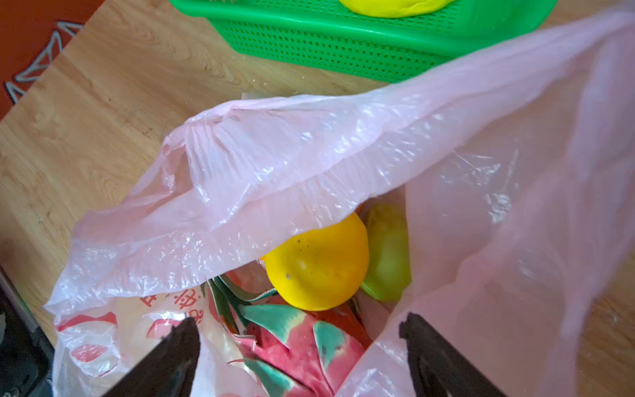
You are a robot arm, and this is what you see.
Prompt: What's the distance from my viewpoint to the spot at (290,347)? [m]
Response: 0.164 m

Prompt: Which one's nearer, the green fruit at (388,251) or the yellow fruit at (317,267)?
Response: the yellow fruit

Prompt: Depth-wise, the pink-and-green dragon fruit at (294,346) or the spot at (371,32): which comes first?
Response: the pink-and-green dragon fruit at (294,346)

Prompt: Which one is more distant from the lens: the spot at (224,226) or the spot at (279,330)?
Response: the spot at (279,330)

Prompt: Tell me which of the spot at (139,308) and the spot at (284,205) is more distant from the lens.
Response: the spot at (139,308)

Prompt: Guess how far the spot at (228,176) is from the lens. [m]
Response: 0.127 m

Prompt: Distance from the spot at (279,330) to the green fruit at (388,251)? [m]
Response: 0.098 m

